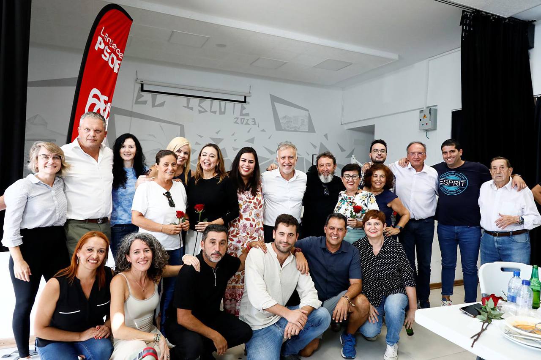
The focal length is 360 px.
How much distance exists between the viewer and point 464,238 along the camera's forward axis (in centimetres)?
342

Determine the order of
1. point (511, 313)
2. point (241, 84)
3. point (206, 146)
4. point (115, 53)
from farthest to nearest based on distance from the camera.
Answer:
1. point (241, 84)
2. point (115, 53)
3. point (206, 146)
4. point (511, 313)

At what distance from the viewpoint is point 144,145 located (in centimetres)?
650

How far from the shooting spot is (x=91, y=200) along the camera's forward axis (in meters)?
2.41

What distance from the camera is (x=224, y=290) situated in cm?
245

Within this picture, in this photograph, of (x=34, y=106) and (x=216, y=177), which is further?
(x=34, y=106)

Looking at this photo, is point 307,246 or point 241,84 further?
point 241,84

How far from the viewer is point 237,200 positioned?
9.17ft

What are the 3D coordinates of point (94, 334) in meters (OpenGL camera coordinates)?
(-0.99, -0.87, -2.01)

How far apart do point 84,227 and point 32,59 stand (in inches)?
184

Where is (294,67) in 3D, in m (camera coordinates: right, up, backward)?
(0.45, 2.07, -6.57)

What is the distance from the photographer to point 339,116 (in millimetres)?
8219

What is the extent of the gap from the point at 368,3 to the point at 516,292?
3553 mm

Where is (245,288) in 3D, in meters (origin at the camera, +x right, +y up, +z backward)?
(-0.18, -0.77, -2.54)

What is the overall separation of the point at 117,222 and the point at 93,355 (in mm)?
990

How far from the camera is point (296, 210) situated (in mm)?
3084

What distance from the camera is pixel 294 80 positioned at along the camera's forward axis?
7.52 meters

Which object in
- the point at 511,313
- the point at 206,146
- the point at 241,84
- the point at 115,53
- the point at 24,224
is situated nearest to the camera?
the point at 511,313

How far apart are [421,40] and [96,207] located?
501cm

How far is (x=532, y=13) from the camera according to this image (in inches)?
168

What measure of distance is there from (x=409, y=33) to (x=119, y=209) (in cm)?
454

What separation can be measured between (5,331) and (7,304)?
28 cm

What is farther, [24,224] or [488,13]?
[488,13]
